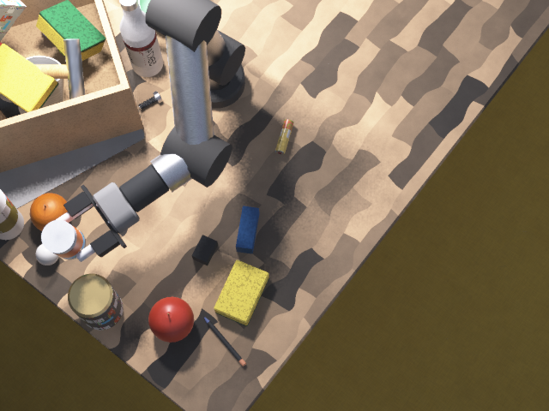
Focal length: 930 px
In this image, the depth of the sponge at pixel (69, 27) is roughly 1.68 metres.
Relative to the camera, the surface at (517, 207) sits at a depth of 2.50 metres.
The camera depth at the can at pixel (95, 301) is 1.51 metres.
The bottle at pixel (140, 40) sits 1.63 metres from the camera.
The picture puts the battery at pixel (284, 137) at a depth of 1.70 metres.
Taking depth into account, the can at pixel (95, 301) and the battery at pixel (284, 137) are 0.46 metres apart.
Seen from the camera, the surface at (497, 122) lies at a depth of 2.58 metres.
